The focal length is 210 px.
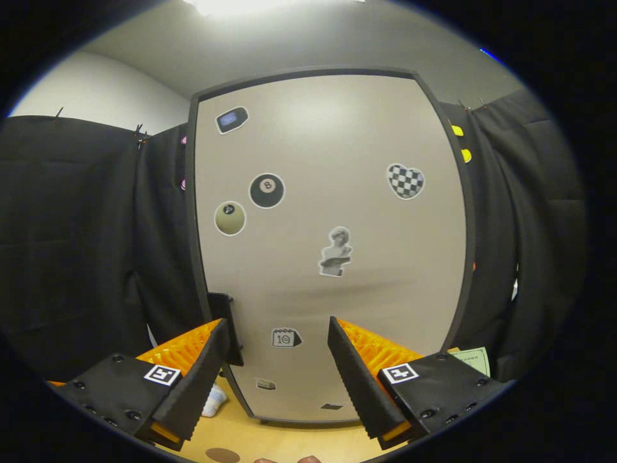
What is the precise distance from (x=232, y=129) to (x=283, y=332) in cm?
32.5

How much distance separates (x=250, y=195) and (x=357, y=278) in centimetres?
17.1

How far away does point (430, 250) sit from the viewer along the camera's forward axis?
0.225 meters

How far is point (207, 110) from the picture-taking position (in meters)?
0.233

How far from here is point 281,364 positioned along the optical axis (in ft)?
0.842

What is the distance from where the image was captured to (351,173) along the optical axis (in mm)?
229

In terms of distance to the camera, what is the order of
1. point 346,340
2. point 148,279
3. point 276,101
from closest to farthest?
point 346,340 → point 276,101 → point 148,279

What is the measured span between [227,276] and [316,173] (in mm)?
187

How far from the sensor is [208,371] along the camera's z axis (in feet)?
0.266

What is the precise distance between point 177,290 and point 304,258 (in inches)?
32.76

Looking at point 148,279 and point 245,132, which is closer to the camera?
point 245,132

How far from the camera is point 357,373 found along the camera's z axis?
3.15 inches

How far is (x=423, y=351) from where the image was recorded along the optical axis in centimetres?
23.4

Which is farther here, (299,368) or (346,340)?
(299,368)

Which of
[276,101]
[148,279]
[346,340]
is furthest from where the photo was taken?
[148,279]

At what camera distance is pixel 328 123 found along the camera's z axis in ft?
0.743

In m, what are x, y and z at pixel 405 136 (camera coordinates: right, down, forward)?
(0.130, -0.137, 0.218)

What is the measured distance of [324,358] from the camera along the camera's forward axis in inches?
9.86

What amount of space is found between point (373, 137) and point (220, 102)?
0.228m

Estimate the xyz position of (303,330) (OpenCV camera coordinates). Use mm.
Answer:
(-3, 152, 249)

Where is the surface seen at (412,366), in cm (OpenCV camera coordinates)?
(5.5, 7.2, 6.9)

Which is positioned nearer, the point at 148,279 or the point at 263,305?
the point at 263,305

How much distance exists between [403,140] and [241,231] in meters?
0.247
